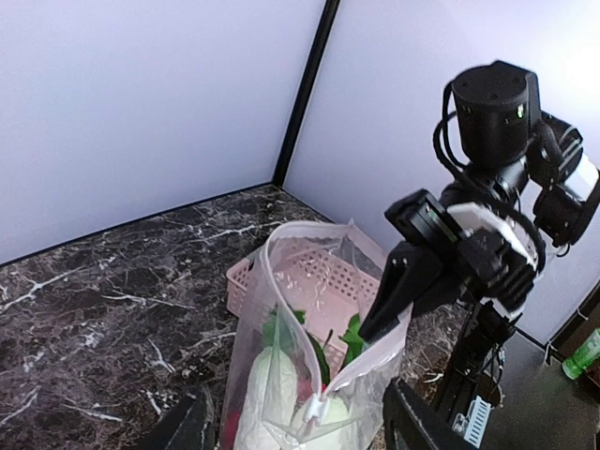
<question>Give me the range from the camera to the spot at (110, 126). Report lengths in millimeters.</question>
<answer>544 millimetres</answer>
<question>What distance separates the spot at (542, 130) from the camera (millimeters)?</question>
<answer>201 millimetres</answer>
<question>Quick sanity check: the spot at (512, 176) more than 90 millimetres out from the camera? Yes or no?</question>
<answer>yes</answer>
